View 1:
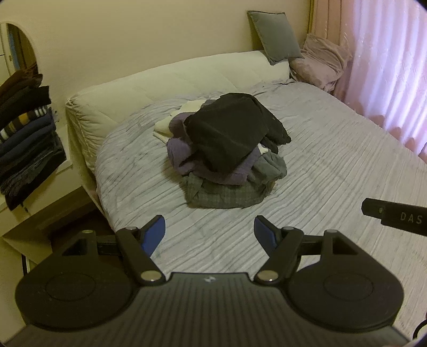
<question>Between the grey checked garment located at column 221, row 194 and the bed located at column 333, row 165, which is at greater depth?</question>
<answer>the bed</answer>
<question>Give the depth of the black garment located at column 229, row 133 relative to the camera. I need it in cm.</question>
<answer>approximately 54.8 centimeters</answer>
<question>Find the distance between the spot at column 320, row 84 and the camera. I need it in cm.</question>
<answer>approximately 128.9 centimeters</answer>
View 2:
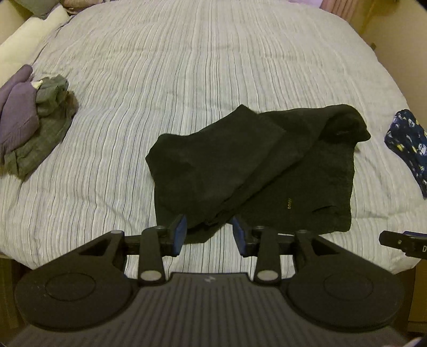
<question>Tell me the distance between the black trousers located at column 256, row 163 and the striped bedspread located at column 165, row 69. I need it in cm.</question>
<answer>approximately 39.6 centimeters</answer>
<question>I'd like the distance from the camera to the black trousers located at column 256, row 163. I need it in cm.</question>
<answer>approximately 35.6 centimeters</answer>
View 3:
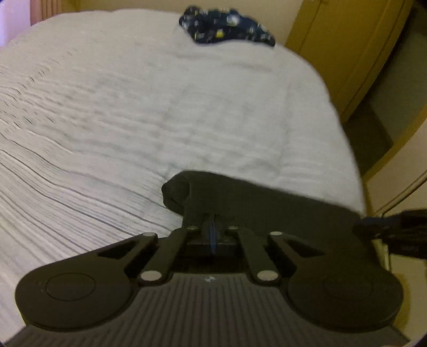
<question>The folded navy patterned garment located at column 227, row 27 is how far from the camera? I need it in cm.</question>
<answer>approximately 50.2 centimeters</answer>
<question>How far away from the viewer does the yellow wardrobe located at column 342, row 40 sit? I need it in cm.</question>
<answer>approximately 100.4 centimeters</answer>
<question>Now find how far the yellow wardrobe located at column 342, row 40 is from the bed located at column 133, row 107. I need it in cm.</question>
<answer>approximately 159.7 centimeters</answer>
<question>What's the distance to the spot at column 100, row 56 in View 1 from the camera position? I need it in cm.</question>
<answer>approximately 67.2 centimeters</answer>
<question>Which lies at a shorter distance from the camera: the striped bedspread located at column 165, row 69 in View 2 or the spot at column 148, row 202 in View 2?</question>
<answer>the spot at column 148, row 202 in View 2</answer>
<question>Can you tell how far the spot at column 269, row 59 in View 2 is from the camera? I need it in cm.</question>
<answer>approximately 56.2 centimeters</answer>
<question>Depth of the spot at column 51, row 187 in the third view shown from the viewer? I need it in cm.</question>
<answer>approximately 17.0 centimeters</answer>
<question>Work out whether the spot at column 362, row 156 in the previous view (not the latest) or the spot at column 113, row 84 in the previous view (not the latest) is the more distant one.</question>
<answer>the spot at column 113, row 84 in the previous view (not the latest)</answer>
